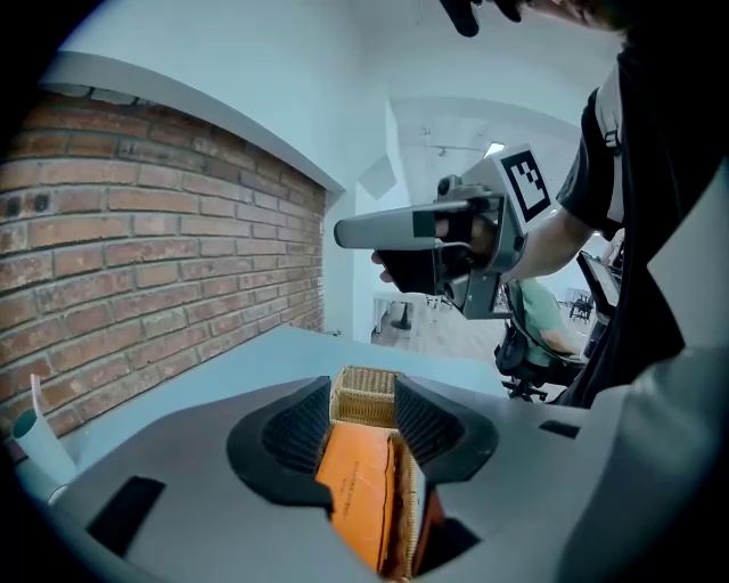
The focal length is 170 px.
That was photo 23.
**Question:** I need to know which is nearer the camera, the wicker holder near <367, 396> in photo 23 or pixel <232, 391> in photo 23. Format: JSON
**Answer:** {"answer": "wicker holder near <367, 396> in photo 23"}

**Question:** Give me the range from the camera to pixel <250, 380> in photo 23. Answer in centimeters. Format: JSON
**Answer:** {"answer_cm": 35.3}

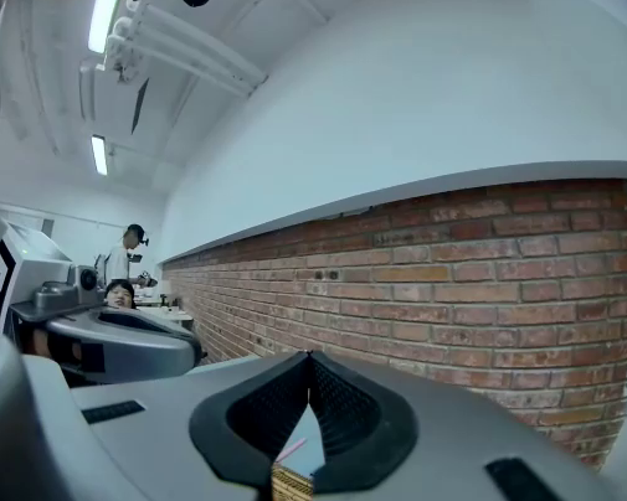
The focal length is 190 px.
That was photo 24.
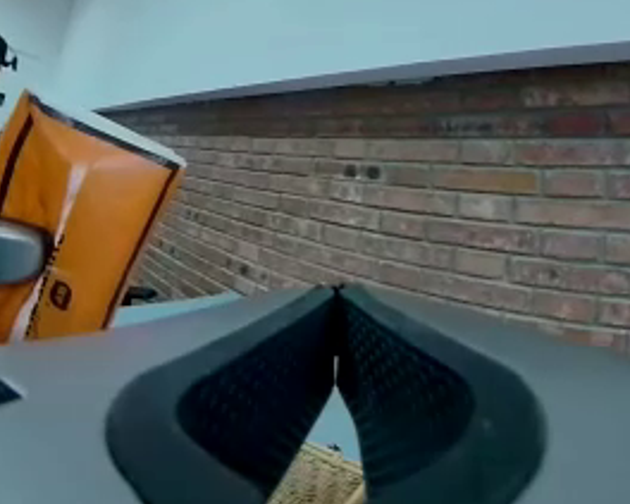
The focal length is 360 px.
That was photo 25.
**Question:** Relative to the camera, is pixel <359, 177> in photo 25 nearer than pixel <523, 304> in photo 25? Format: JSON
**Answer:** {"answer": false}

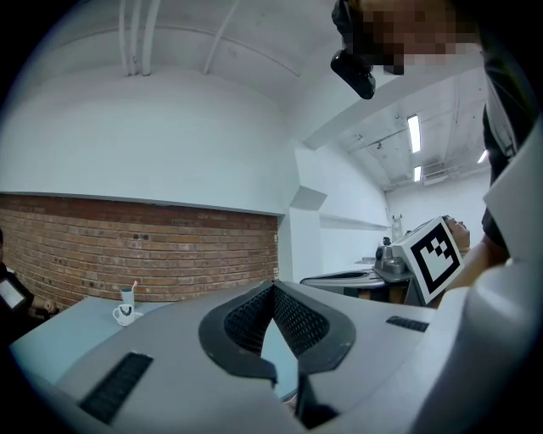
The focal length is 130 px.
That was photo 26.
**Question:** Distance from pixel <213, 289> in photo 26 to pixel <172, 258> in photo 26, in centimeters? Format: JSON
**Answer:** {"answer_cm": 35.6}

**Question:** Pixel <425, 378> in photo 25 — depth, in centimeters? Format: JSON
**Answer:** {"answer_cm": 7.9}

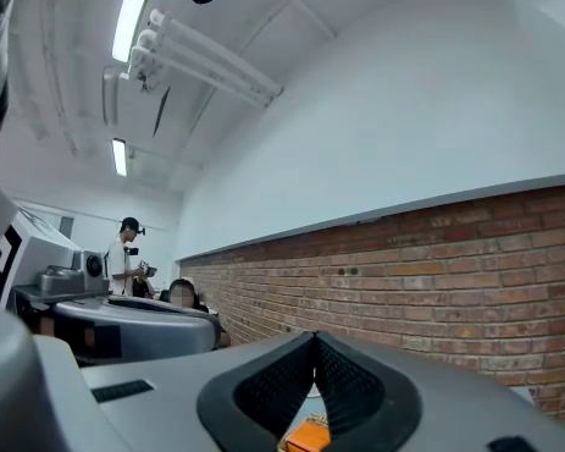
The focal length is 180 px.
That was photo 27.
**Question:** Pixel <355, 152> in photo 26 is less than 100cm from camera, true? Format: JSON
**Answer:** {"answer": false}

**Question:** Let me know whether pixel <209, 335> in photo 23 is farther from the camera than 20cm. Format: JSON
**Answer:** {"answer": true}

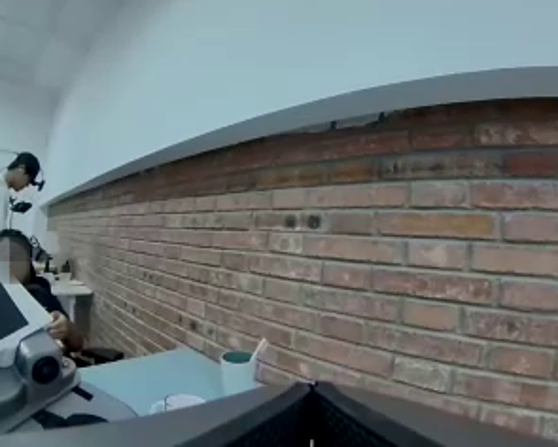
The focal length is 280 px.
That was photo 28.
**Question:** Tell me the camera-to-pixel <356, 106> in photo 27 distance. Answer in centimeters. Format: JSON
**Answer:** {"answer_cm": 80.0}

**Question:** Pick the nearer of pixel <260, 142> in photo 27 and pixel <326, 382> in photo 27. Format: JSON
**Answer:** {"answer": "pixel <326, 382> in photo 27"}

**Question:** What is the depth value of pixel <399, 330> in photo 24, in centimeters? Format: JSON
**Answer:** {"answer_cm": 50.3}

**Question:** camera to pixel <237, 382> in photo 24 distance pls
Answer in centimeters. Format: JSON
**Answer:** {"answer_cm": 6.2}

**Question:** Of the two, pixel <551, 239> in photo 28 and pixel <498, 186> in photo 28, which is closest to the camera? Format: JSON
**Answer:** {"answer": "pixel <551, 239> in photo 28"}

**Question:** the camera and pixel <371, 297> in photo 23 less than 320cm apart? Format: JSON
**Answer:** {"answer": true}

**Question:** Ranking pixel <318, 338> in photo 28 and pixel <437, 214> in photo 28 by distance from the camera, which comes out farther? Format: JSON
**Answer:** {"answer": "pixel <318, 338> in photo 28"}

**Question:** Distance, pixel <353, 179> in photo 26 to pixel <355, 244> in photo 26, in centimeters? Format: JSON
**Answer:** {"answer_cm": 135.0}

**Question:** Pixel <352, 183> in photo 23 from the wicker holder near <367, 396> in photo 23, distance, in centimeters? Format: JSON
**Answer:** {"answer_cm": 94.4}

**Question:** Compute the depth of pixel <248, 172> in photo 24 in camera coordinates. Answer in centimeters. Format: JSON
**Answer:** {"answer_cm": 100.6}

